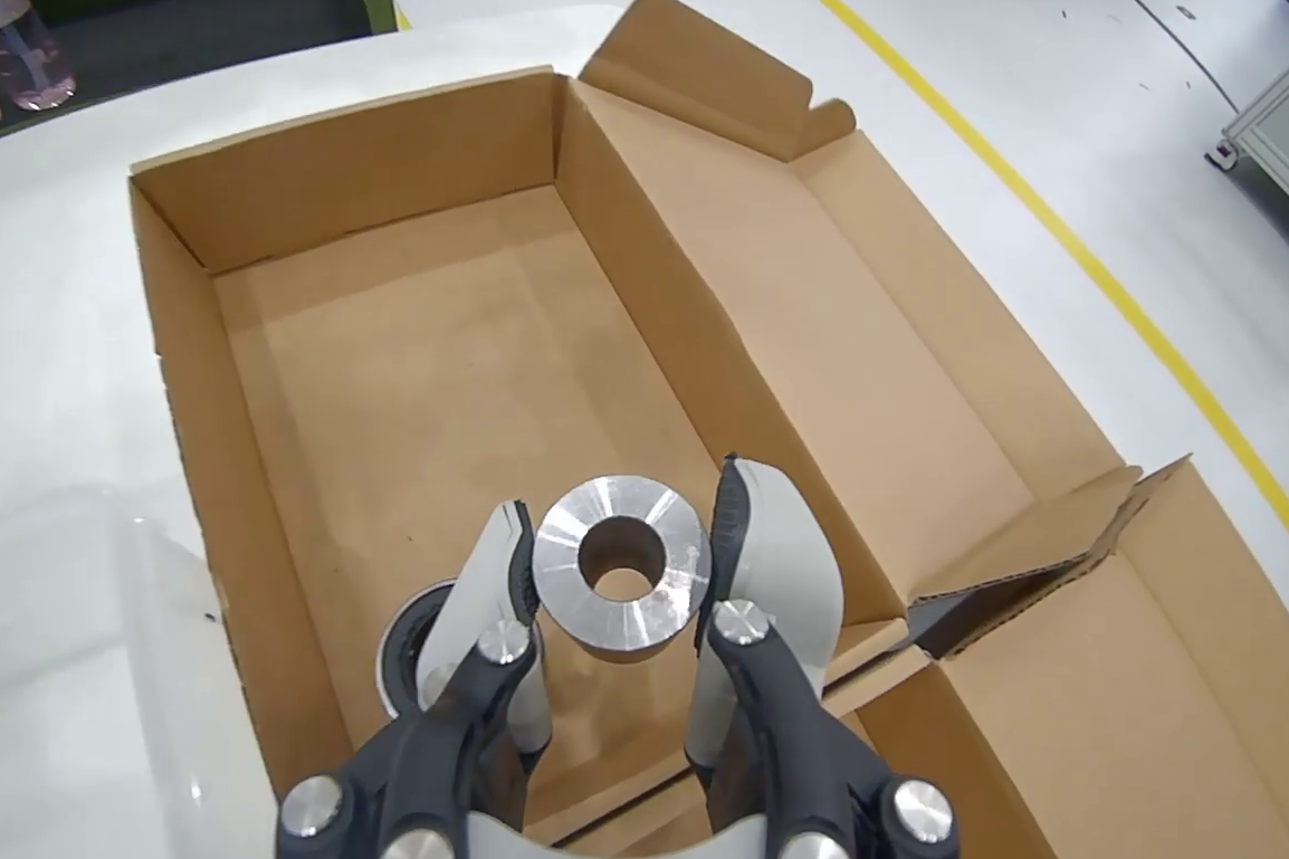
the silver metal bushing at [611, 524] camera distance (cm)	11.8
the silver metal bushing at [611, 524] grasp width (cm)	3.8
